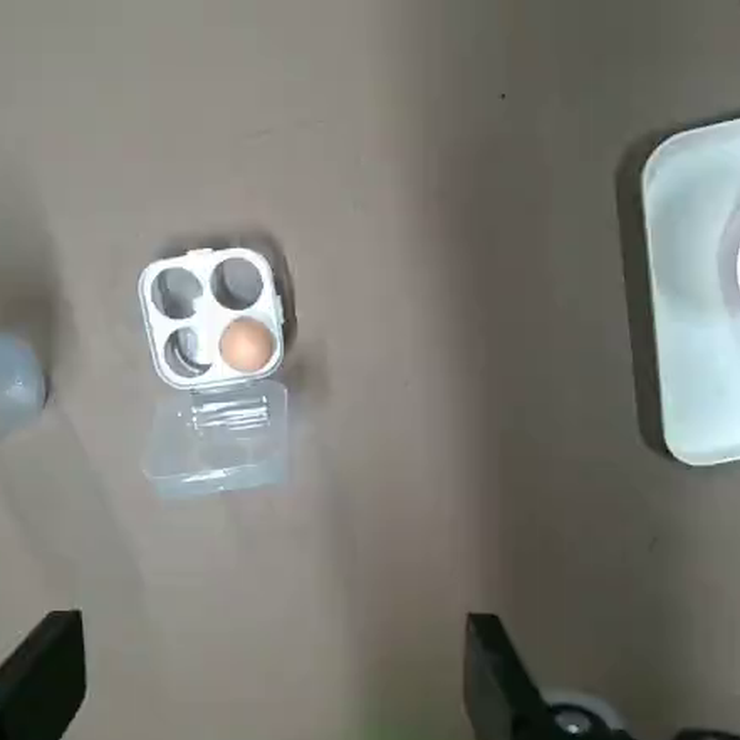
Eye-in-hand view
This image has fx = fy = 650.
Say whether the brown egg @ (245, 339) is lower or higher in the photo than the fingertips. higher
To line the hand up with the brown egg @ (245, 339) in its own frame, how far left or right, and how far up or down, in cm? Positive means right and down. (-4.7, -6.2)
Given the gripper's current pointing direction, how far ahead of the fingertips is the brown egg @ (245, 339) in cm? 33.7
